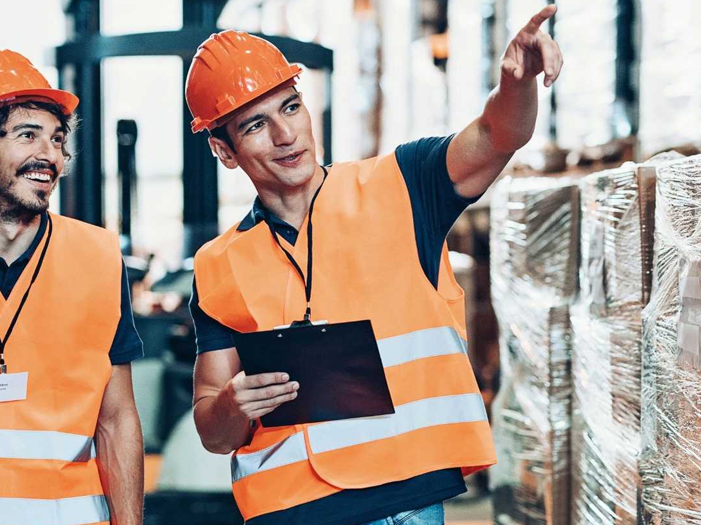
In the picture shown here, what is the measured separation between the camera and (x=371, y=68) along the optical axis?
11964 millimetres

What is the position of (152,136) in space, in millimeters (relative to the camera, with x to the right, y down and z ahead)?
(-1504, -958, 8406)

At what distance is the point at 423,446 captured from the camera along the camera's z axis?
230 centimetres

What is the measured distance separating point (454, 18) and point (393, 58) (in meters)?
1.77

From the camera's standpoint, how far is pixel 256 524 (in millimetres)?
2333

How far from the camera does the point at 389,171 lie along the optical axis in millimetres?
2400

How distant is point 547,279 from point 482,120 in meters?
1.39

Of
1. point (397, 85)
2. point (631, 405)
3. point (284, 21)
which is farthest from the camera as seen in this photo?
point (284, 21)

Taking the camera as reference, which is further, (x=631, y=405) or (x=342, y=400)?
(x=631, y=405)

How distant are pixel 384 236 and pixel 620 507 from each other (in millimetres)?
1041

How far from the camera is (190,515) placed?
5.28 m

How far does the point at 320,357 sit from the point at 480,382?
597 centimetres

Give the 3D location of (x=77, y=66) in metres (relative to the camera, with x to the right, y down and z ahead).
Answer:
(-1.53, -1.10, 6.24)

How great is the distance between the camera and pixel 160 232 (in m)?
16.4

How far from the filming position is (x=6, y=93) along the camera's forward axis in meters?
2.58

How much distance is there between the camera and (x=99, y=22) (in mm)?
6775

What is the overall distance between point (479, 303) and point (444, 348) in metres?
6.38

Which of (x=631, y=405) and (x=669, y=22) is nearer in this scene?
(x=631, y=405)

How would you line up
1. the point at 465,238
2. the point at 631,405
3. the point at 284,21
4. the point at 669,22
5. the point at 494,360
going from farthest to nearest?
the point at 284,21 → the point at 465,238 → the point at 494,360 → the point at 669,22 → the point at 631,405

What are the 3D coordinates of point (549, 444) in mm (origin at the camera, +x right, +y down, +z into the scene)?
(639, 588, 3492)

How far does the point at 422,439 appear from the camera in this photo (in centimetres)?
230

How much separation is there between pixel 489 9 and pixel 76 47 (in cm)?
380

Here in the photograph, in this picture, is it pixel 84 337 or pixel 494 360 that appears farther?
pixel 494 360
